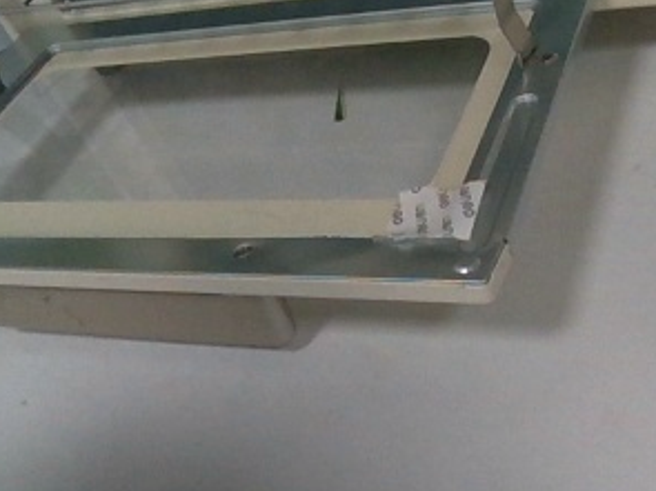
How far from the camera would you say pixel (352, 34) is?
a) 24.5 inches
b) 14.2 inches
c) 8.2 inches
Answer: b
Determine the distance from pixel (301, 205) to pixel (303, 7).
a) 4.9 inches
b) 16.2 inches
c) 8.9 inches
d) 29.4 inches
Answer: a
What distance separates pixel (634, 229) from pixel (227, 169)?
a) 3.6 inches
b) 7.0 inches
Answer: b
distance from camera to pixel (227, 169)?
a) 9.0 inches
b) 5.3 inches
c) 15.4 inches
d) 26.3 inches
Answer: c
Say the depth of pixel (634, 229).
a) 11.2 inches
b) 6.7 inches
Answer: a
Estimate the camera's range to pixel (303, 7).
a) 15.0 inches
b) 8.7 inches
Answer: a
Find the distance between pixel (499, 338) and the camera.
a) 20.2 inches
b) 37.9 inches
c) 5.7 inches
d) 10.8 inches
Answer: d
